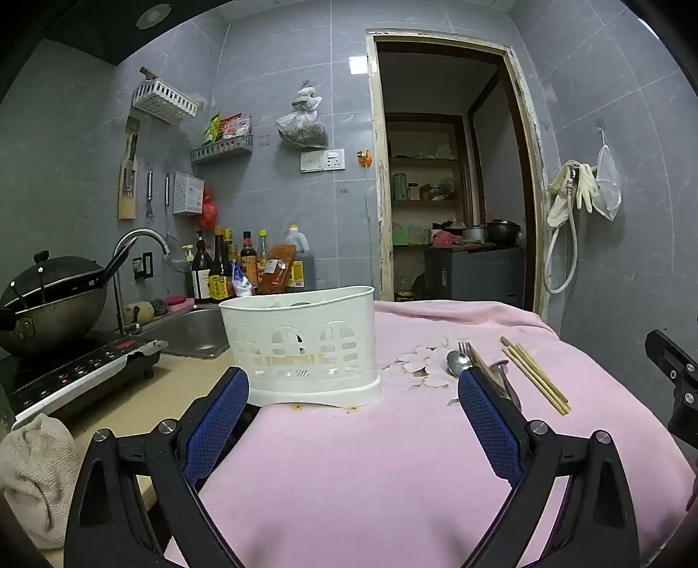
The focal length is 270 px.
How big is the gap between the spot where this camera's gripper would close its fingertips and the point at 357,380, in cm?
17.1

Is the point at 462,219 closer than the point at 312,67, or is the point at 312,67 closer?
the point at 312,67

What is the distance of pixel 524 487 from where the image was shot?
0.043 m

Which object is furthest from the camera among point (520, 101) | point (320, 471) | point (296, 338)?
point (520, 101)

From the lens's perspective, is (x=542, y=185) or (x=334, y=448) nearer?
(x=334, y=448)

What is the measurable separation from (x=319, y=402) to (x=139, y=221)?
809 millimetres

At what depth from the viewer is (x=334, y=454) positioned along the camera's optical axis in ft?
0.681

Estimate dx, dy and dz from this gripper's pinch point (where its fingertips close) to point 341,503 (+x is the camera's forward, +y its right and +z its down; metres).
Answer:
(0.021, -0.006, 0.116)

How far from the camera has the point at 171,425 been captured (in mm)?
65

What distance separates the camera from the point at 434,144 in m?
2.065

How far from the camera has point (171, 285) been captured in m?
0.813

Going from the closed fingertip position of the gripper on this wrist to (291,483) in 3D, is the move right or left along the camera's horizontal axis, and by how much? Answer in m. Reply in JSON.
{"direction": "left", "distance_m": 0.046}

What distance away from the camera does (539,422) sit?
64mm

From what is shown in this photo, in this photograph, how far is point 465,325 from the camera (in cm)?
52.5

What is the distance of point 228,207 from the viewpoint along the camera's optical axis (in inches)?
39.26

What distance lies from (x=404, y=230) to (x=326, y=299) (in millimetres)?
1926

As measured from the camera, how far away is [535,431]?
6.1 centimetres

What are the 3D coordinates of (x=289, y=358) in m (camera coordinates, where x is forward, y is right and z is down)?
(0.279, -0.066, 0.068)

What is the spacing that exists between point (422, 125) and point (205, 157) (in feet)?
6.358

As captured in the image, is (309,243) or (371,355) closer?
(371,355)

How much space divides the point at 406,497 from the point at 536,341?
38.7 centimetres

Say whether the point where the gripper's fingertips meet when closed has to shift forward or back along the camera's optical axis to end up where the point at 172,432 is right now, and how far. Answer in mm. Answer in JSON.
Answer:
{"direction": "back", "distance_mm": 69}

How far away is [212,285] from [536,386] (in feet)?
3.019

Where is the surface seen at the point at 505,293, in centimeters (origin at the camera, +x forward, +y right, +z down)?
(135.2, 88.7, -0.9)

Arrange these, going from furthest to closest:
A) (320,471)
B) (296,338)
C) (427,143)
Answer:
(427,143), (296,338), (320,471)

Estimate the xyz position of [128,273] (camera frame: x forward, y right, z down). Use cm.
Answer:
(60.2, -67.3, -6.5)

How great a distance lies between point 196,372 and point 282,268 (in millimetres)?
574
